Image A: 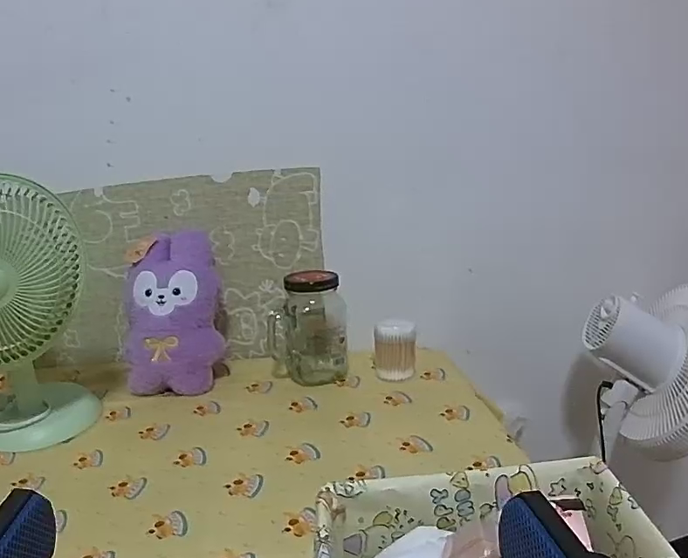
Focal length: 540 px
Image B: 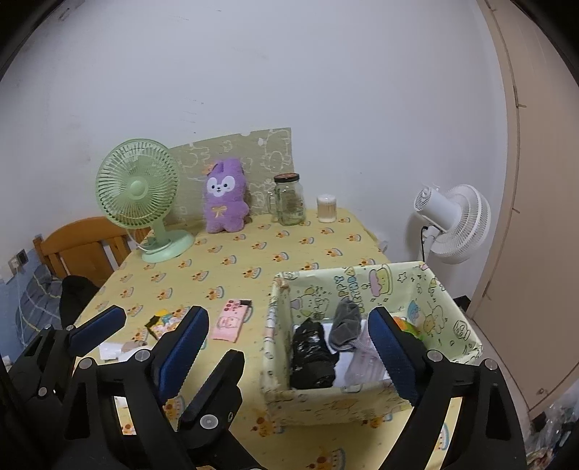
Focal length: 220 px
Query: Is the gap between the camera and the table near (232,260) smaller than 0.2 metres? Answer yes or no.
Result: no
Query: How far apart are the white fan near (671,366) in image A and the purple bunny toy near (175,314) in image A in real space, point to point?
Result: They're about 0.725 metres apart.
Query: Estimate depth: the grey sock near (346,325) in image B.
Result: I'd say 0.226 metres.
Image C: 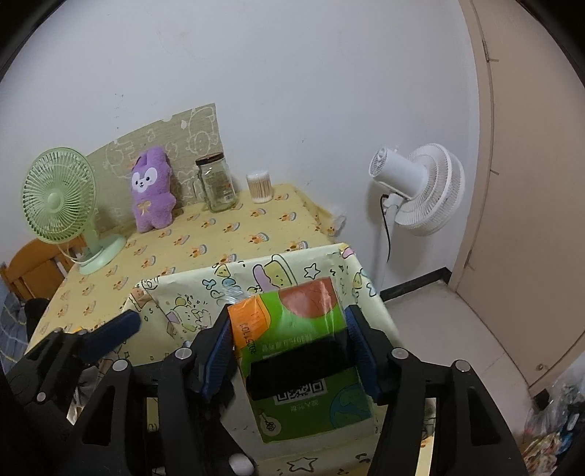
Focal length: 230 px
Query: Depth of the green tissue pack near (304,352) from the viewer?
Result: Approximately 0.091 metres.
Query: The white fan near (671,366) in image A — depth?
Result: Roughly 0.704 metres from the viewpoint.
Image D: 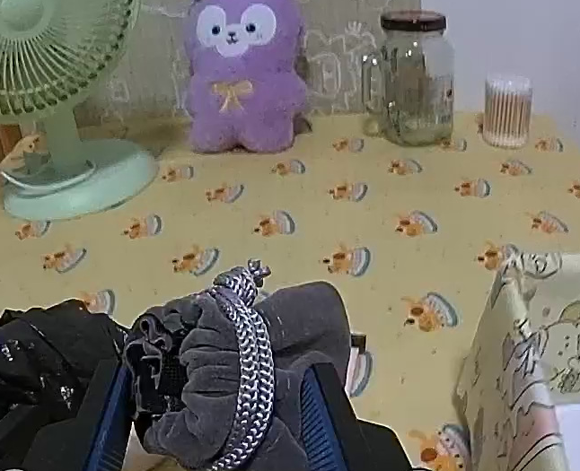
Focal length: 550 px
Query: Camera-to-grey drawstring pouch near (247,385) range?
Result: Looks like 0.104 metres.
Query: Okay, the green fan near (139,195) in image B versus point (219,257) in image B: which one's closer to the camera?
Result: The green fan near (139,195) in image B is in front.
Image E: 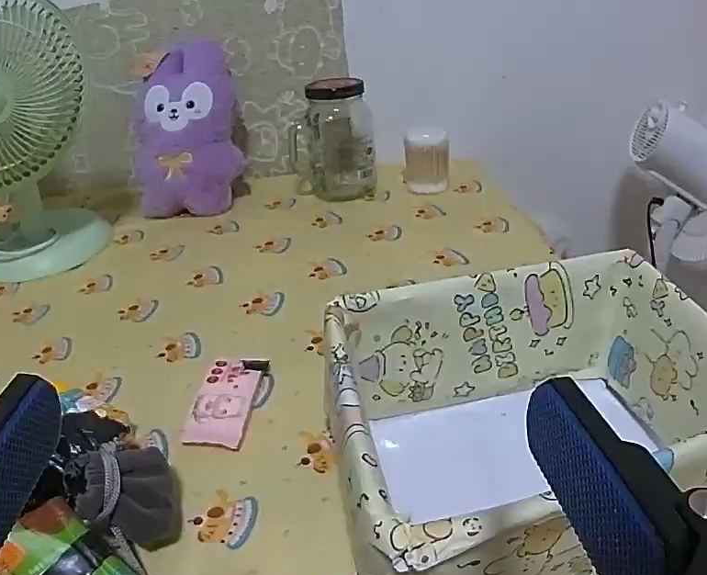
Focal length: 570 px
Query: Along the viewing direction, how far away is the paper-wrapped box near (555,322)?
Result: Approximately 0.328 metres.
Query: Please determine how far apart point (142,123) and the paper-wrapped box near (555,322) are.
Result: It comes to 0.551 metres.
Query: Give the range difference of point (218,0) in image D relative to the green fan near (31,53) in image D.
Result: 0.189 metres, approximately.
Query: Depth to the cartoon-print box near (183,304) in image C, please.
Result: Estimated at 0.187 metres.
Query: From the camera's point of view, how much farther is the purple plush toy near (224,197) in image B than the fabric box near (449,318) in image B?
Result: Just about 0.426 metres.
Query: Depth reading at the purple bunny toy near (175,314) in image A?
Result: I'd say 0.670 metres.
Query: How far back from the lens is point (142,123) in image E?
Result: I'd estimate 0.652 metres.
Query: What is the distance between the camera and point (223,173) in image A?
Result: I'd estimate 0.745 metres.
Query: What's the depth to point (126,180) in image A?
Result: The camera is 0.721 metres from point (126,180) in image A.
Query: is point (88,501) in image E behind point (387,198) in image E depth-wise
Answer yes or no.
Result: no
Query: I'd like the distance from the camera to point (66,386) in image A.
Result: Depth: 0.655 metres.
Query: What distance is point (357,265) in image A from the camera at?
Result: Roughly 0.804 metres.
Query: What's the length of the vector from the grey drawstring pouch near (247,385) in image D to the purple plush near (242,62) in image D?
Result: About 0.516 metres.
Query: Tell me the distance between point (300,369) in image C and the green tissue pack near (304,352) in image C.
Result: Somewhere around 0.008 metres.
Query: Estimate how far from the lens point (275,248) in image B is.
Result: 0.533 metres from the camera.
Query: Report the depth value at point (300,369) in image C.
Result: Roughly 0.088 metres.
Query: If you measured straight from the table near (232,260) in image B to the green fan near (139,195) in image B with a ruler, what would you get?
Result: It comes to 0.266 metres.
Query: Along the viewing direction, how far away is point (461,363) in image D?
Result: 0.313 metres.
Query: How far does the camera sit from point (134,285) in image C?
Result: It's 0.339 metres away.
